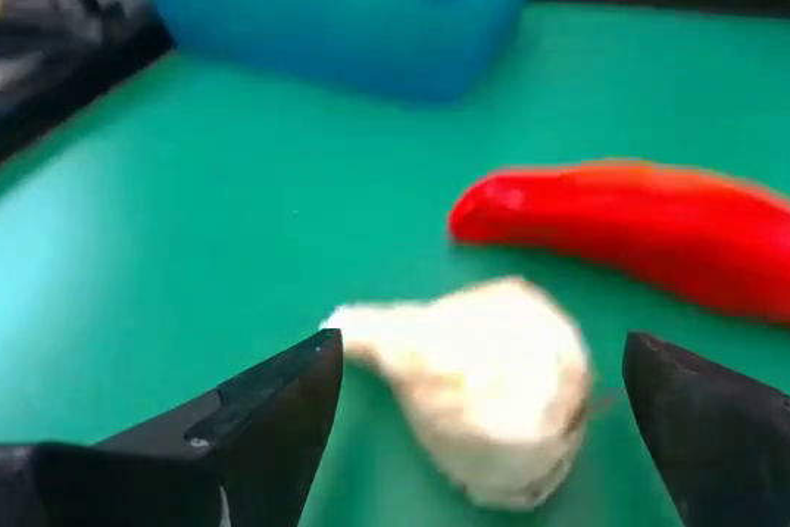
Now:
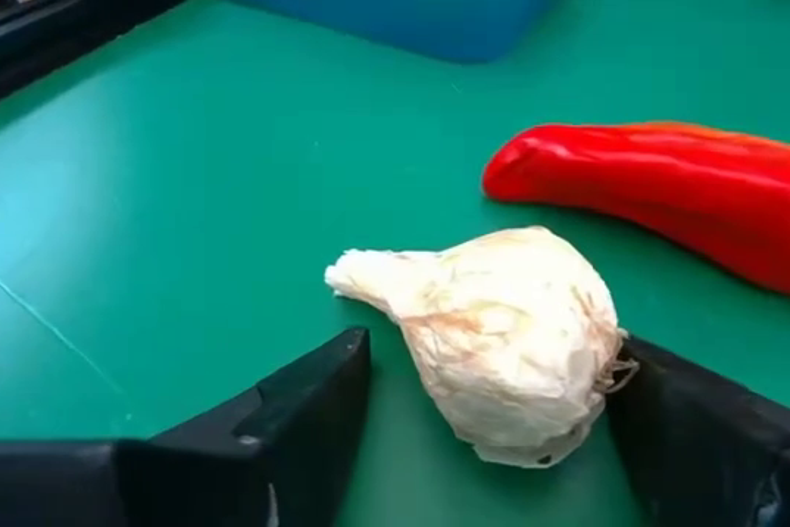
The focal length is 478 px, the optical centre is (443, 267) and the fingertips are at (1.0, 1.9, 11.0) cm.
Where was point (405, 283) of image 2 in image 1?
[393, 339]
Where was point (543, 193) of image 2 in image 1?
[506, 238]
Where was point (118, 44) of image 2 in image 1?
[95, 109]
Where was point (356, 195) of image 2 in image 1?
[332, 246]
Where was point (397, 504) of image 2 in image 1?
out of view
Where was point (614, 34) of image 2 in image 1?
[568, 68]
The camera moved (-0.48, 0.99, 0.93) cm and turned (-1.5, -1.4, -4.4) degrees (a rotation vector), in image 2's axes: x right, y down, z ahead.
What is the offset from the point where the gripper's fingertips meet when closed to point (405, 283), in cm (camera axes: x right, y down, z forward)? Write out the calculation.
In image 1: (393, 339)
Lens distortion: small
Corrected for the turn = (393, 339) rotated by (1.5, 1.4, 4.4) degrees = (400, 323)
Parallax in y = 323 - 283 = 40 px
Pixels from centre = 323 - 267 = 56 px
Depth = (focal length * move down - pixels from centre * move ahead) / parallax = (478 * 0.99 - 56 * 0.93) / 40 = (473.22 - 52.08) / 40 = 421.14 / 40 = 10.5 cm
Right of the camera = (x - centre x) * depth / focal length = (405 - 443) * 10.5 / 478 = -0.8 cm
Down from the camera = (y - centre y) * depth / focal length = (283 - 267) * 10.5 / 478 = 0.4 cm
From the fingertips = (right, down, depth) - fingertips = (-0.8, 0.4, 10.5) - (1.0, 1.9, 11.0) = (-1.8, -1.5, -0.5) cm
Would the fingertips close on that exact spot? maybe
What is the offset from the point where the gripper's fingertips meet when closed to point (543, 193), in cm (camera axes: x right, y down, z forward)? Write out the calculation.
In image 1: (506, 238)
Lens distortion: small
Corrected for the turn = (506, 238) rotated by (1.5, 1.4, 4.4) degrees = (521, 231)
Parallax in y = 231 - 193 = 38 px
Pixels from centre = 231 - 267 = -36 px
Depth = (focal length * move down - pixels from centre * move ahead) / parallax = (478 * 0.99 - (-36) * 0.93) / 38 = (473.22 - (-33.48)) / 38 = 506.7 / 38 = 13.3 cm
Right of the camera = (x - centre x) * depth / focal length = (543 - 443) * 13.3 / 478 = 2.8 cm
Down from the camera = (y - centre y) * depth / focal length = (193 - 267) * 13.3 / 478 = -2.1 cm
From the fingertips = (right, down, depth) - fingertips = (2.8, -2.1, 13.3) - (1.0, 1.9, 11.0) = (1.8, -4.0, 2.3) cm
Would the fingertips close on that exact spot? no
